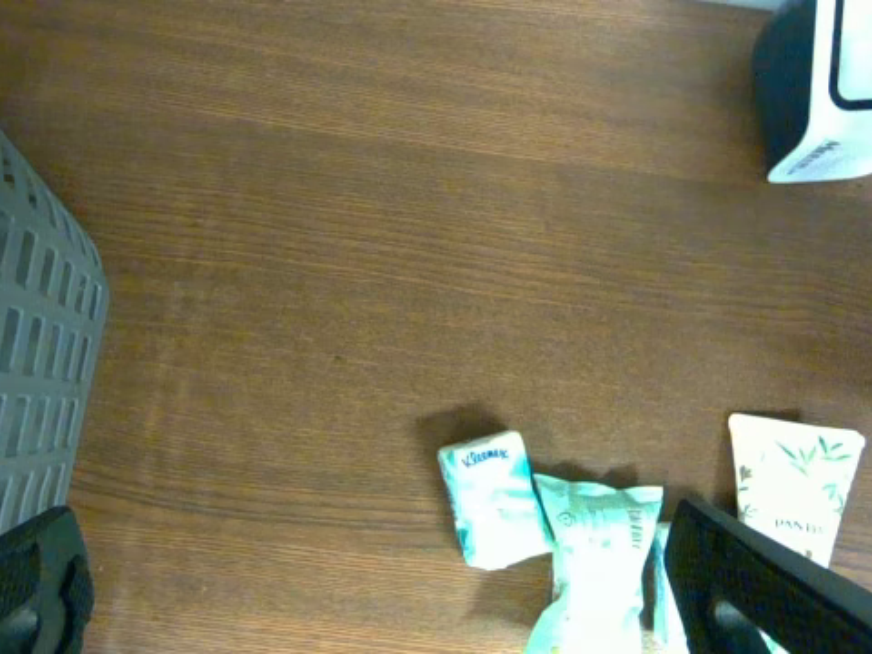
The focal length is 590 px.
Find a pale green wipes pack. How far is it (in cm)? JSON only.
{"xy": [602, 518], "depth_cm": 35.3}
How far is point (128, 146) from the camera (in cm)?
41.6
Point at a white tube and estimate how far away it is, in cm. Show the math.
Position in the image: (796, 460)
Opposite edges: (736, 468), (846, 500)
Span in pixels = √((846 − 736)² + (500 − 468)²) = 115 px
Real span ≈ 7.0 cm
Distance = focal length × real span / span in pixels = 590 × 7.0 / 115 = 35.9 cm
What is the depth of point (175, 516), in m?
0.375
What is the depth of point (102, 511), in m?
0.374
